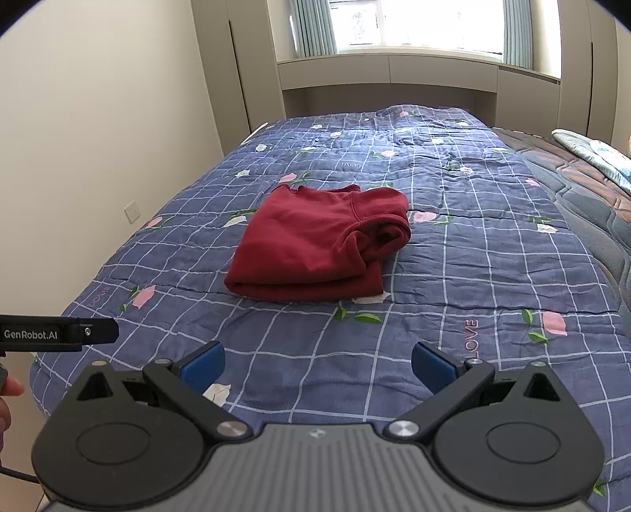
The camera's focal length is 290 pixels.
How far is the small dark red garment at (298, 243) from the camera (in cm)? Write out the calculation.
Actual size ≈ 21.8 cm
Edges: (240, 243), (405, 244)
Apparent size = √((405 − 240)² + (244 − 243)²) = 165 px
Distance from the camera = focal length × actual size / apparent size = 290 × 21.8 / 165 = 38.3 cm
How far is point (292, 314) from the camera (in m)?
0.360
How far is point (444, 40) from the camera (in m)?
1.548
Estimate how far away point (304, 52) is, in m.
1.711
